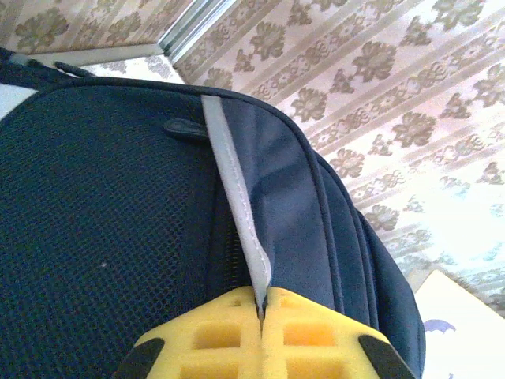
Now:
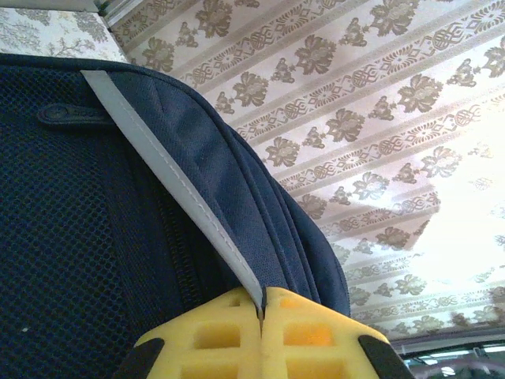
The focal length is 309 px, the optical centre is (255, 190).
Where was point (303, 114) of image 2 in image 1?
[366, 122]
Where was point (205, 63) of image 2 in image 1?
[262, 85]
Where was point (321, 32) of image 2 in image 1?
[379, 37]
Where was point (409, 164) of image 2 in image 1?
[494, 164]
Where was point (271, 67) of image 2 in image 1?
[329, 80]
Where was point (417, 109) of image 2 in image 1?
[498, 102]
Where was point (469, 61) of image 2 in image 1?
out of view
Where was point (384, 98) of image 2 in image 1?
[457, 95]
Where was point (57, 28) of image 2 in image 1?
[133, 73]
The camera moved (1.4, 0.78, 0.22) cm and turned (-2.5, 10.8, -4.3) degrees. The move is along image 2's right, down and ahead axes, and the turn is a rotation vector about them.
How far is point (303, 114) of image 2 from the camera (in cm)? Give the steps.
Match in image 1: (366, 122)
Lens distortion: small
With the camera's turn undone = (366, 122) rotated by (2.5, -10.8, 4.3) degrees = (310, 117)
Shift in x = 310 - 303 = 7 px, too small to triangulate
Estimated depth ≈ 59.6 cm
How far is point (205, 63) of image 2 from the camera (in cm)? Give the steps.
Match in image 1: (262, 85)
Lens distortion: small
With the camera's turn undone = (262, 85) rotated by (2.5, -10.8, 4.3) degrees = (212, 67)
Shift in x = 212 - 205 = 7 px, too small to triangulate
Estimated depth ≈ 59.3 cm
